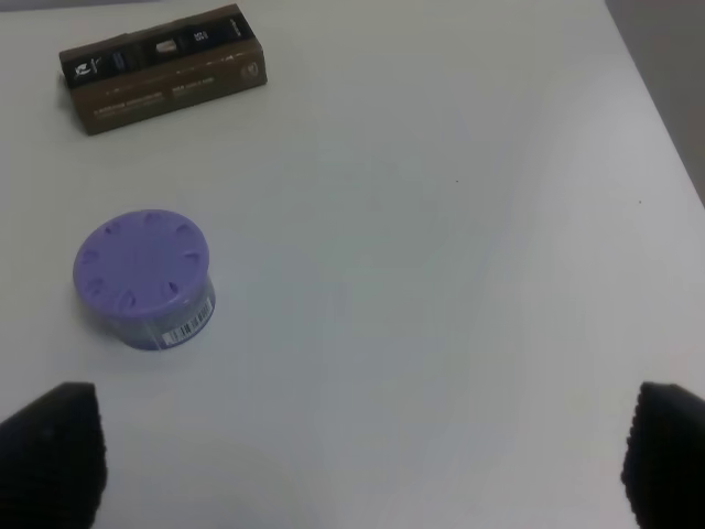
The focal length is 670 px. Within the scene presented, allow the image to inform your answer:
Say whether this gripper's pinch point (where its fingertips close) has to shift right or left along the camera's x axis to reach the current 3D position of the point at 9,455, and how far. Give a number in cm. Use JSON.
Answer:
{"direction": "left", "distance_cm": 4.8}

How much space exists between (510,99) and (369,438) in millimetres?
308

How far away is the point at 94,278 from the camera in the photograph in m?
0.382

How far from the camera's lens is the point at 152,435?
38.3 cm

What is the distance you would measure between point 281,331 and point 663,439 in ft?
1.091

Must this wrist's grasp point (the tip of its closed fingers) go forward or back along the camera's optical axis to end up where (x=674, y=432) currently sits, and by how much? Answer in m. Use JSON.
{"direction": "back", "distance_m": 0.019}

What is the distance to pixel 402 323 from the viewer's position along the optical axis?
0.425 meters

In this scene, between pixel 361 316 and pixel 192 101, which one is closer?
pixel 361 316

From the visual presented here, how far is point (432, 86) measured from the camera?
1.828ft

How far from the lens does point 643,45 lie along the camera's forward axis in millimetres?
597

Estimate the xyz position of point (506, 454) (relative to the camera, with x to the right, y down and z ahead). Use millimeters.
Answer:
(84, 105, 376)

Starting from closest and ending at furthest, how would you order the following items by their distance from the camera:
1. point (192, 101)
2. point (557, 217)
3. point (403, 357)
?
point (403, 357)
point (557, 217)
point (192, 101)

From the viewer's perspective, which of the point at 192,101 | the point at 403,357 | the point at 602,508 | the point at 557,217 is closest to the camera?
the point at 602,508

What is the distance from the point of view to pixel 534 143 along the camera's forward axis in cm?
51.7

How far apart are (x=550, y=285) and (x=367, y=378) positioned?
0.138m

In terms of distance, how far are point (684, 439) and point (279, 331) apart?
1.108 feet

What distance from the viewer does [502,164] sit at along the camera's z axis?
19.86 inches

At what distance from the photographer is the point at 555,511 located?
35.8 cm

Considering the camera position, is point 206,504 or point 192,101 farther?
point 192,101

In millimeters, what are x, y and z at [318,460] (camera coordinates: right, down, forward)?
(-20, 108, 374)

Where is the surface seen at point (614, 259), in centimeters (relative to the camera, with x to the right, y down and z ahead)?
(17.4, -0.4, 45.3)

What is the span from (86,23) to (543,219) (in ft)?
1.434

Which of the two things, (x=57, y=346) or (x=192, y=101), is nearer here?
(x=57, y=346)

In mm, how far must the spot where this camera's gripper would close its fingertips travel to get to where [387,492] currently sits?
261

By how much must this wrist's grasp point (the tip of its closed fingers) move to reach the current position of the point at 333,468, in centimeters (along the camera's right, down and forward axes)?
(-1.4, 8.2, 25.1)

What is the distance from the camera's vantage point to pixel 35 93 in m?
0.553

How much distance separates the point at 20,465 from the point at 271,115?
47.3cm
